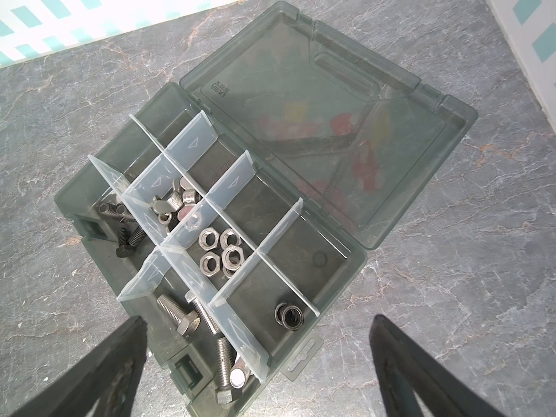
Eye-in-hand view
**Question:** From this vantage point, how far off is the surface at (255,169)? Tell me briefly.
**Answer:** 27.3 cm or so.

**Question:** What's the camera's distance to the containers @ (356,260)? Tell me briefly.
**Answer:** Maybe 22.8 cm.

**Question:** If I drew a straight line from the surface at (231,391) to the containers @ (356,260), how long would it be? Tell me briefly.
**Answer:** approx 16.1 cm

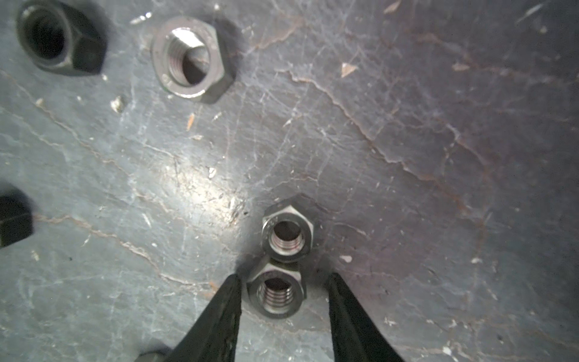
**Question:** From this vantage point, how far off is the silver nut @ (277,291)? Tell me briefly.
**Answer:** 9.6 cm or so.

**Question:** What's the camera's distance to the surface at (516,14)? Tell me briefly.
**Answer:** Maybe 7.2 cm.

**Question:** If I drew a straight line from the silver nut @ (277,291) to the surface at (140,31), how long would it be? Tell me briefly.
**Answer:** approx 11.8 cm

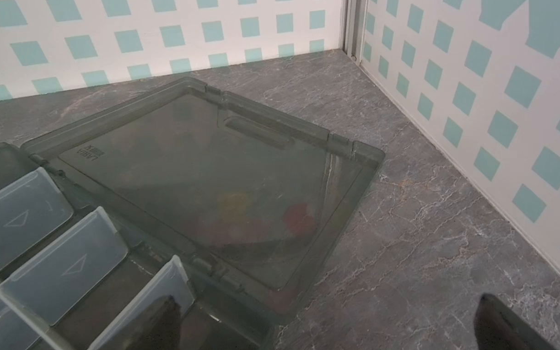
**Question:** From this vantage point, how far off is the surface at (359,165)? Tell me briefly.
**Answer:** 32.7 cm or so.

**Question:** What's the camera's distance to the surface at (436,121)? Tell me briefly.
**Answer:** Maybe 40.2 cm.

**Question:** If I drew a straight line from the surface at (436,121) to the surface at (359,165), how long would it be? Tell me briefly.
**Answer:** approx 16.5 cm

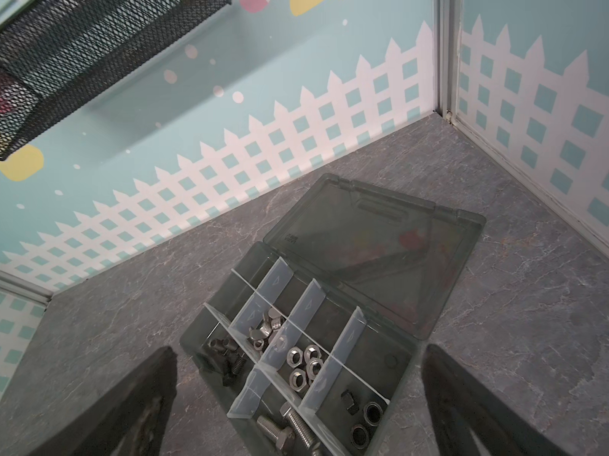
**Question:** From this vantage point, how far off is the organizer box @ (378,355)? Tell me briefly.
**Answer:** 33.4 cm or so.

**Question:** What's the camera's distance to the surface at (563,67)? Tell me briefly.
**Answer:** Maybe 30.5 cm.

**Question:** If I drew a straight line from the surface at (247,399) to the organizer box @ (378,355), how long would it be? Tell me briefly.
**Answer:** approx 17.4 cm

